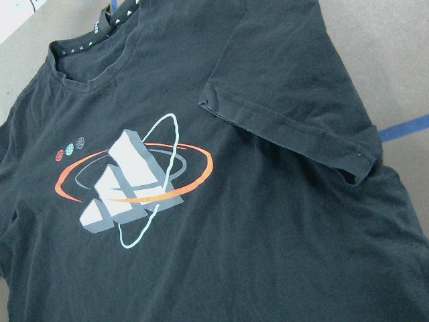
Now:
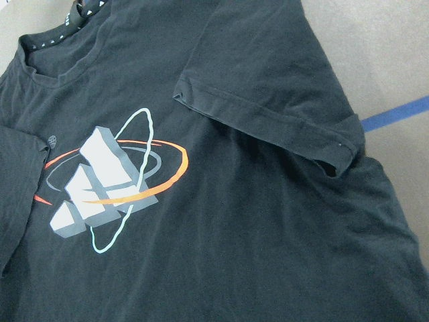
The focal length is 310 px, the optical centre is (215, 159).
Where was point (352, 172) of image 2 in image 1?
[370, 180]
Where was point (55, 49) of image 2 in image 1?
[85, 56]
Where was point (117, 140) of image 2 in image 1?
[144, 143]
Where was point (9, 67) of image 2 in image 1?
[39, 72]
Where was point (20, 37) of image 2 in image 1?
[50, 43]
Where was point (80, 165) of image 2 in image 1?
[109, 165]
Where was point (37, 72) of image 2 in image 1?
[66, 77]
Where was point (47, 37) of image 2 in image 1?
[76, 43]
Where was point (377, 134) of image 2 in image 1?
[393, 144]
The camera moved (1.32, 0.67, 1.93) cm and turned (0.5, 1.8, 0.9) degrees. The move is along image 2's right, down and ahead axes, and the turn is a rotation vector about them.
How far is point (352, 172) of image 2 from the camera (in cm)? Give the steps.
In image 1: (370, 180)
Lens distortion: small
Corrected for the turn = (370, 180) rotated by (-0.5, -1.8, -0.9) degrees = (358, 180)
Parallax in y = 180 − 172 = 8 px, too small to triangulate
Depth ≈ 21.7 cm
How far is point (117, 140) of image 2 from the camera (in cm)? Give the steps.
In image 1: (144, 143)
Lens distortion: small
Corrected for the turn = (144, 143) rotated by (-0.5, -1.8, -0.9) degrees = (133, 147)
Parallax in x = 133 − 117 = 16 px
Pixels from centre = 133 − 215 = -82 px
Depth = (focal length × move right − pixels from centre × move ahead) / parallax = (310 × 1.32 − (-82) × 1.93) / 16 = (409.2 − (-158.26)) / 16 = 567.46 / 16 = 35.5 cm
